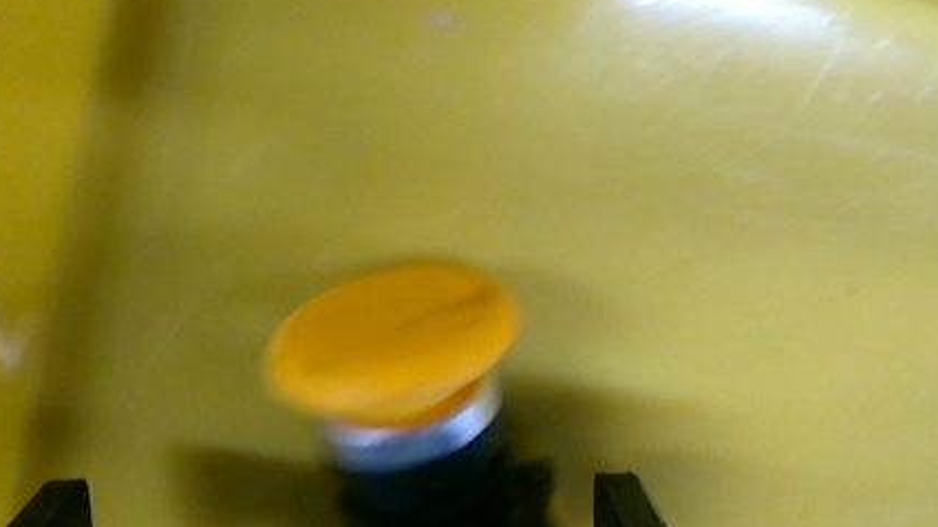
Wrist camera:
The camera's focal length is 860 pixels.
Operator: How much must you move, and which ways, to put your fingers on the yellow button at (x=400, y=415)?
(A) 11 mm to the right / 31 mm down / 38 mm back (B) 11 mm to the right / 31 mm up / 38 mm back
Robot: B
